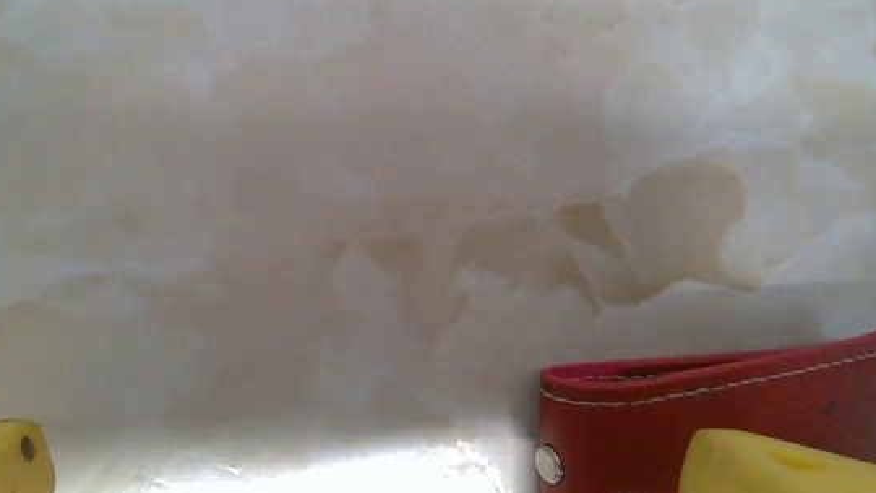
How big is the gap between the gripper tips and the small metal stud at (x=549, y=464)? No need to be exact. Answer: The small metal stud at (x=549, y=464) is 4 centimetres away.
